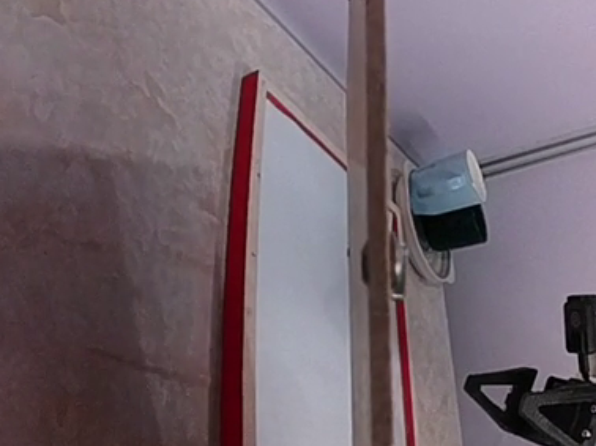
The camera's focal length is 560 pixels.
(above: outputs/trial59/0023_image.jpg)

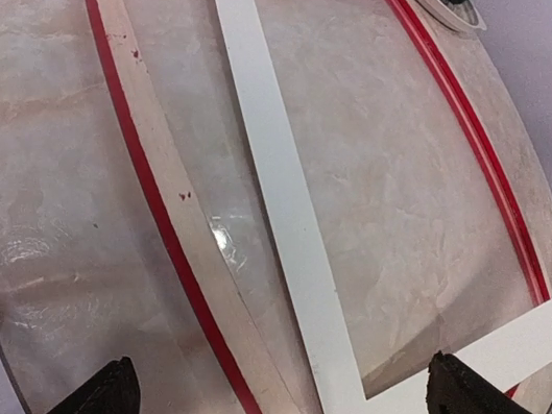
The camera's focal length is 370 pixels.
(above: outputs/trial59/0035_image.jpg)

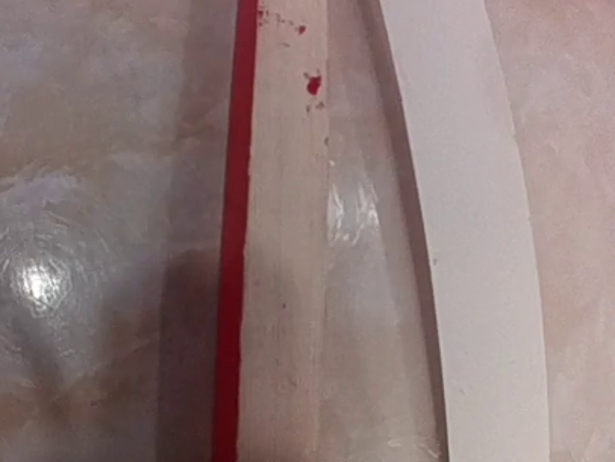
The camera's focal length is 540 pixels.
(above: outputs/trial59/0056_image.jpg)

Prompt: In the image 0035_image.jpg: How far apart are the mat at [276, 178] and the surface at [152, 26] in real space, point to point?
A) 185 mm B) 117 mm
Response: B) 117 mm

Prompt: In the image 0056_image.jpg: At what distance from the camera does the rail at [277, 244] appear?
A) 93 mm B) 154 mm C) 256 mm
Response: A) 93 mm

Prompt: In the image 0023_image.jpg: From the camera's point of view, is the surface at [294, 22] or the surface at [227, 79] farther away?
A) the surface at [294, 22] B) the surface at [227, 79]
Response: A) the surface at [294, 22]

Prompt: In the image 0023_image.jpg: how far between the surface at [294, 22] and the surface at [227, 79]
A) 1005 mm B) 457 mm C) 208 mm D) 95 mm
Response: C) 208 mm

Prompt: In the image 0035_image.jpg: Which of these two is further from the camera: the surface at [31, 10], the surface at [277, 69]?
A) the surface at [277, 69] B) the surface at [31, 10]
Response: A) the surface at [277, 69]

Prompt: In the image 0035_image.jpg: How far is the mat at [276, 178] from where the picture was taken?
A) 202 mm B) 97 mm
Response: A) 202 mm

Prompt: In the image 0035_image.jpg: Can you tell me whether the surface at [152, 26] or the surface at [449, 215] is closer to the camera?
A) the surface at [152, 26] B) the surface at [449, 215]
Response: A) the surface at [152, 26]

